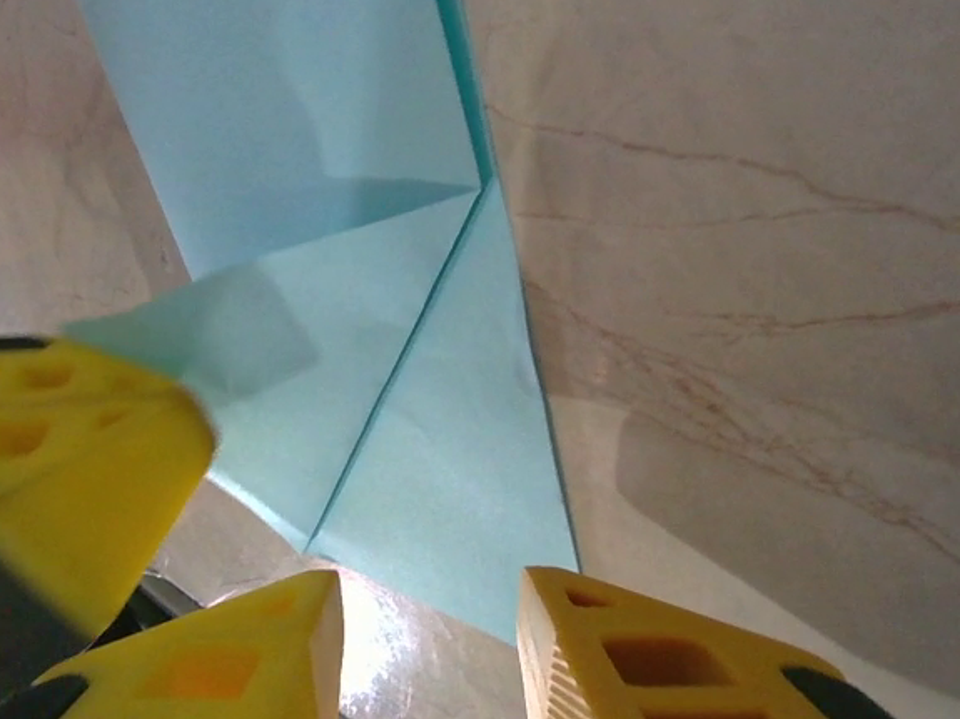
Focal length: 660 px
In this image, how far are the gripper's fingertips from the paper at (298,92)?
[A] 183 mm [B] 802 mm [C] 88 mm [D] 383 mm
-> [C] 88 mm
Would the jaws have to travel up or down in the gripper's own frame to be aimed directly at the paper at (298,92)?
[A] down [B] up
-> [B] up
